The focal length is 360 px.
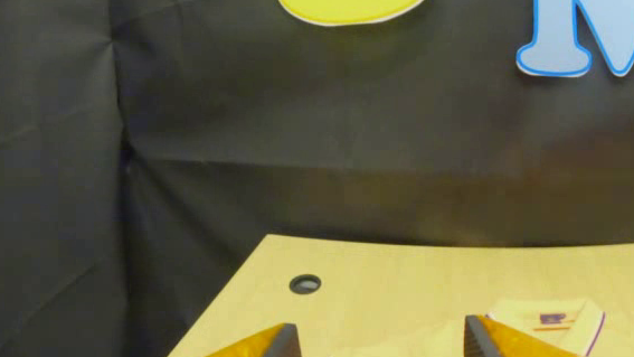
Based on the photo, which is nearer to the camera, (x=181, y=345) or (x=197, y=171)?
(x=181, y=345)

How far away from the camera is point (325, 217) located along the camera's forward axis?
2.425 feet

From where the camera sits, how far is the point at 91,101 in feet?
2.572

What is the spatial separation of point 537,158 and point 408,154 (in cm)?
23.8

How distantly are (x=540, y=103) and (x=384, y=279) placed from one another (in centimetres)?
45.4

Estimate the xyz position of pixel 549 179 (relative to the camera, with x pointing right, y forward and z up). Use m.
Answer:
(0.419, 0.550, -0.006)

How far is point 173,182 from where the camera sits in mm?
866

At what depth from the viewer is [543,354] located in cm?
9.0

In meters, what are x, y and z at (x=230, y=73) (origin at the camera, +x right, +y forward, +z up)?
(-0.190, 0.718, 0.249)

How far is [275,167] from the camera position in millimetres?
737

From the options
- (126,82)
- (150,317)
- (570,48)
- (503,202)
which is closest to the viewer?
(570,48)

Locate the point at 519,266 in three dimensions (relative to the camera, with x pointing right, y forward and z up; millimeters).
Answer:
(369, 570, -194)

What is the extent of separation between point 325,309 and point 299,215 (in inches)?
10.19

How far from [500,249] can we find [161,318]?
1004 millimetres

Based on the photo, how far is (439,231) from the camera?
0.664 m

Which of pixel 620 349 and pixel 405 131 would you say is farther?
pixel 405 131

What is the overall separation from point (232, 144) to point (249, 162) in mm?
61

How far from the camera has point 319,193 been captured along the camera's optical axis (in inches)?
28.43

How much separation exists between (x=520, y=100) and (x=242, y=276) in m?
0.639

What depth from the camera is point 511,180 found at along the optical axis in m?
0.579

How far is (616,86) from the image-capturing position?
44.0 cm

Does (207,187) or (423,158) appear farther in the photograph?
(207,187)

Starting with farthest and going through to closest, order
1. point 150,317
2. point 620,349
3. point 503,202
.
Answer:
point 150,317, point 503,202, point 620,349
